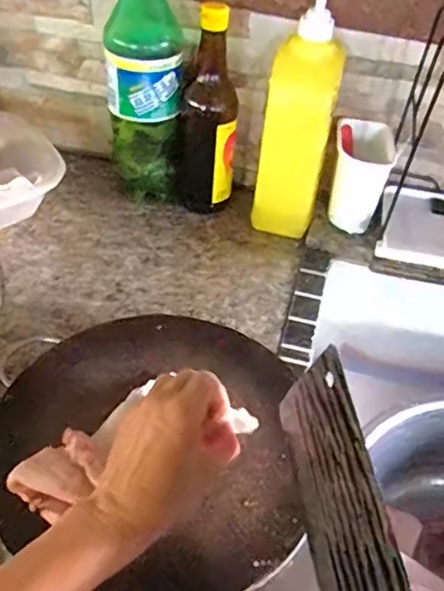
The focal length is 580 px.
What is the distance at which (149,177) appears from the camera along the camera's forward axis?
2.317 ft

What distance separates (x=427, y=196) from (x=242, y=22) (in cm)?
29.2

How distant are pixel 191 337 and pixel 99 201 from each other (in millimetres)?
293

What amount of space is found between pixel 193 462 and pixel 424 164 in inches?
18.89

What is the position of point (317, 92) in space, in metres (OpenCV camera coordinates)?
(0.099, -0.210, 0.593)

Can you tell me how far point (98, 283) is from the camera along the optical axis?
0.623 metres

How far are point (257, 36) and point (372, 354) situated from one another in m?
0.415

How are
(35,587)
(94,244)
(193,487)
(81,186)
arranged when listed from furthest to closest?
(81,186) → (94,244) → (193,487) → (35,587)

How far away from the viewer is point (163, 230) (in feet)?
2.278

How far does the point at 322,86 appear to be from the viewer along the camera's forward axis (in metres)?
0.590

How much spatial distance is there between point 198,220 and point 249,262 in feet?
0.308

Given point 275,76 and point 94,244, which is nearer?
point 275,76

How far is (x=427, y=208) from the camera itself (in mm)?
674

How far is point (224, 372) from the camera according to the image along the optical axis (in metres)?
0.522

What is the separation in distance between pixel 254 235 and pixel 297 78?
192 millimetres

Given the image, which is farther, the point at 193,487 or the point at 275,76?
the point at 275,76

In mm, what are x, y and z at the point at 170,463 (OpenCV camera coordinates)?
(-33, 106, 362)

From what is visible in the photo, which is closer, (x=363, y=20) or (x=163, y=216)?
(x=363, y=20)

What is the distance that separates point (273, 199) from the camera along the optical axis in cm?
67.3

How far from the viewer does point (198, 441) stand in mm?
382

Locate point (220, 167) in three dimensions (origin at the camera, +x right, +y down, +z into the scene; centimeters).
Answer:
(-0.1, -15.2, 68.3)

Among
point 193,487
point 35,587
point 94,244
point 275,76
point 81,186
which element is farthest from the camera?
point 81,186

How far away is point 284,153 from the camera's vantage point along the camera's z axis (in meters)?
0.636
